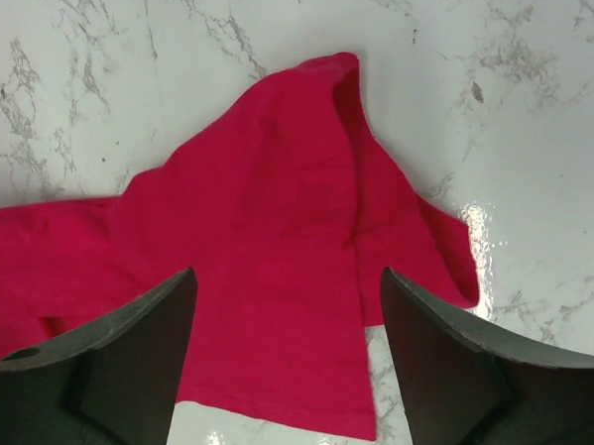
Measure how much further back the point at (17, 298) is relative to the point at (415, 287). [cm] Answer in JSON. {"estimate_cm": 23.6}
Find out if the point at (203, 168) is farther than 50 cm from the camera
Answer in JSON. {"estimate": false}
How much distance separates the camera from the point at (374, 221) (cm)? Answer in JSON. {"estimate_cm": 25.8}
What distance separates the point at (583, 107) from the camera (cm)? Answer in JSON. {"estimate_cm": 23.2}
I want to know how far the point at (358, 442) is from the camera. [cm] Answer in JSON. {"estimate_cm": 31.2}
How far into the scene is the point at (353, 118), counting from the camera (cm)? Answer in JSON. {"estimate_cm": 25.8}
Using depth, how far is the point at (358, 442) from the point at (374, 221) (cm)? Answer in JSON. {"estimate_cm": 18.8}
